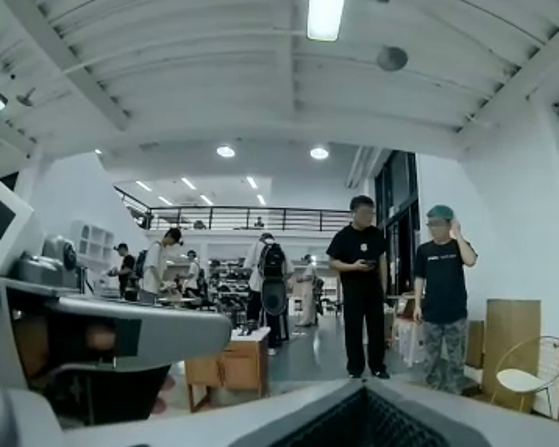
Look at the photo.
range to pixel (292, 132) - 2.45 m
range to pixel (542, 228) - 1.03 m
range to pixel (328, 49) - 1.68 m
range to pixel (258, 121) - 2.40 m
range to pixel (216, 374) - 1.60 m
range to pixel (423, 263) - 1.56 m
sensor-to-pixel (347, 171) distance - 4.67 m
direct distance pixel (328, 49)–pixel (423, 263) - 1.85 m
